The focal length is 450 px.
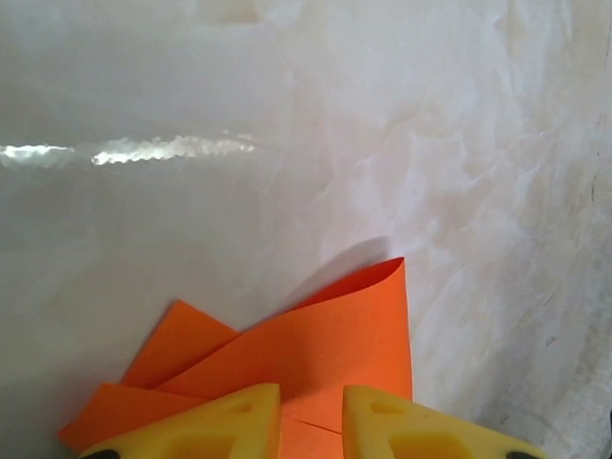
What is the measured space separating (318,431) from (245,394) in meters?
0.03

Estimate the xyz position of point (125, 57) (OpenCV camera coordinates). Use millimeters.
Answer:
(-25, -24, 62)

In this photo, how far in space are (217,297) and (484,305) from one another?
0.11m

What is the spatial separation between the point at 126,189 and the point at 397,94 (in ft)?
0.22

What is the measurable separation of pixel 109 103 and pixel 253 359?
0.05 m

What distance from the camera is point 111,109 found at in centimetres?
6.2

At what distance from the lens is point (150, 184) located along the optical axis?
0.221ft

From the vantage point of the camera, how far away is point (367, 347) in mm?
107

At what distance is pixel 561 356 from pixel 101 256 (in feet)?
0.84

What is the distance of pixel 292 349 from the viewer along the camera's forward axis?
0.304 ft

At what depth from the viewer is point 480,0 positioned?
12.2 centimetres

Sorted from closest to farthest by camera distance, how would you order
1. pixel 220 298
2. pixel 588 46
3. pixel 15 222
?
pixel 15 222 < pixel 220 298 < pixel 588 46

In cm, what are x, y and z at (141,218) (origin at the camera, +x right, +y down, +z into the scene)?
(-2.5, -0.2, 6.8)

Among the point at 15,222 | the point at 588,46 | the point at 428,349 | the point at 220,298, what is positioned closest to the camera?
the point at 15,222

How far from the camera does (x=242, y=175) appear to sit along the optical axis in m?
0.08

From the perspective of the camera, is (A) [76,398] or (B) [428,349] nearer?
(A) [76,398]

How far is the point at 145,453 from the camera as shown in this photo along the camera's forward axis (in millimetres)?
62

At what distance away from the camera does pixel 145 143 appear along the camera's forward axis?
6.6cm

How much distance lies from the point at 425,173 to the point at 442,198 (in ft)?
0.04

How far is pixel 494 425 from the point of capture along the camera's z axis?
0.628 ft

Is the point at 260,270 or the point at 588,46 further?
the point at 588,46

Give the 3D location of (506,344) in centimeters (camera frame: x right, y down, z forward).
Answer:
(8.4, 4.8, 18.3)

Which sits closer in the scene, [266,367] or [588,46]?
[266,367]
